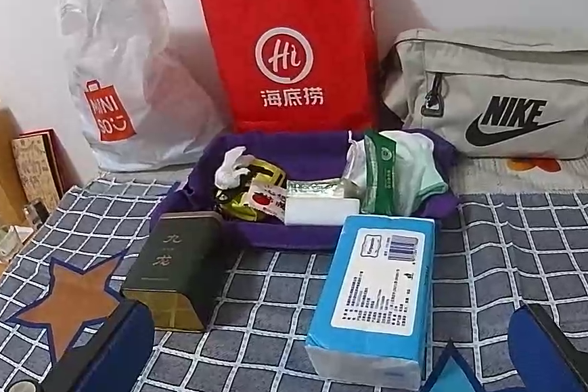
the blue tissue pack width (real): 9.2 centimeters.
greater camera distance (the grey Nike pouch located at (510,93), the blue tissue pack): The grey Nike pouch.
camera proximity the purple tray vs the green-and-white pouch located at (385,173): The green-and-white pouch.
